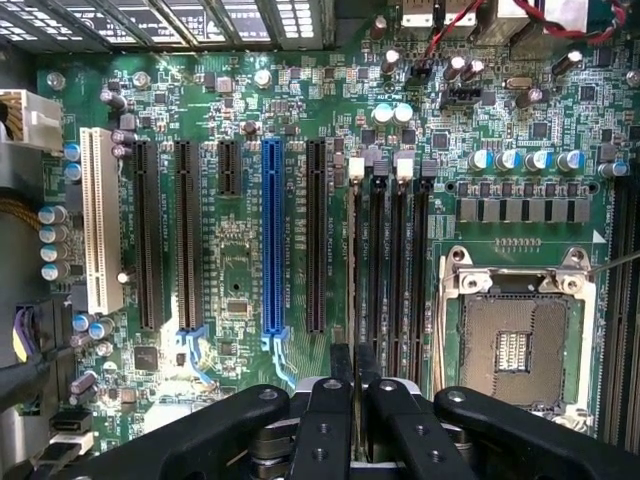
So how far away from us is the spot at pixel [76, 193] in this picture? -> Close to 18.6 centimeters.
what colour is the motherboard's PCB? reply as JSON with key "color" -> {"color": "green"}
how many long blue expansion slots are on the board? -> There is one long blue expansion slot.
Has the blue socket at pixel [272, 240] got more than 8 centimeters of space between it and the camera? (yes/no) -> yes
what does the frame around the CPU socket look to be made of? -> The frame looks like it's made of metal.
